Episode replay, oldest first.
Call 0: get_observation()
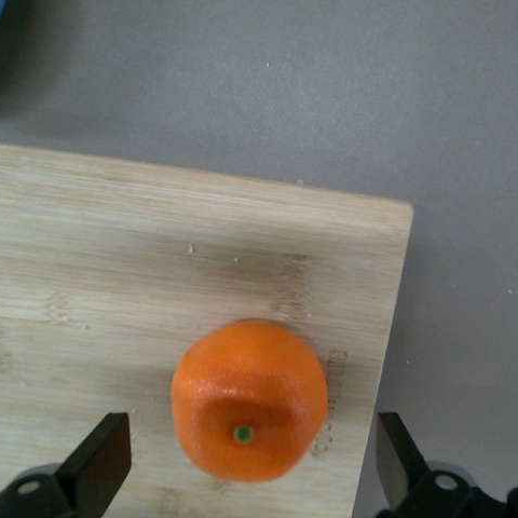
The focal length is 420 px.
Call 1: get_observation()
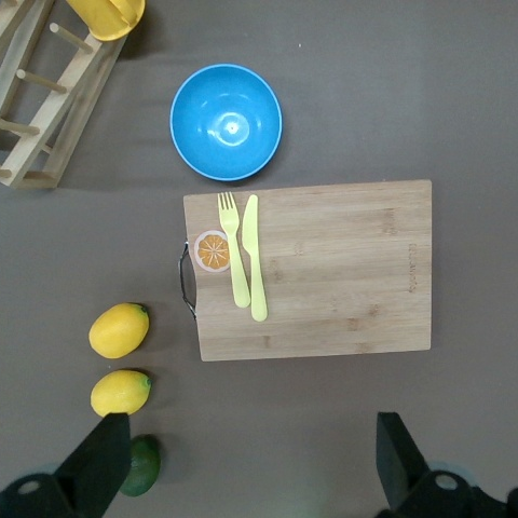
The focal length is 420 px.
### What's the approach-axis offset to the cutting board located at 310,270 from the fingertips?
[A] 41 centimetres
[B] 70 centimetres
A

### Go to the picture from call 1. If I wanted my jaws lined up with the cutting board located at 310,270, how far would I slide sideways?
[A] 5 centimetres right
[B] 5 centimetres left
A

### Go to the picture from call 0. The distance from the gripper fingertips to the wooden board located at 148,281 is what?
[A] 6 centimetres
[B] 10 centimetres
B

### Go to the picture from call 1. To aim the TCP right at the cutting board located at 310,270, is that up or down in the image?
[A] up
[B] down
A

